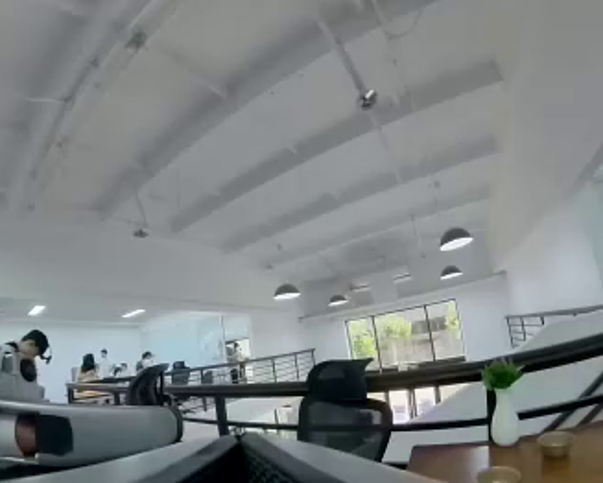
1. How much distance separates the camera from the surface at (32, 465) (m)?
0.07 m.
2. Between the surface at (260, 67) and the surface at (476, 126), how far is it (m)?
3.29 m.
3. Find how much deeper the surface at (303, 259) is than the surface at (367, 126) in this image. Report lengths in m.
2.69 m.
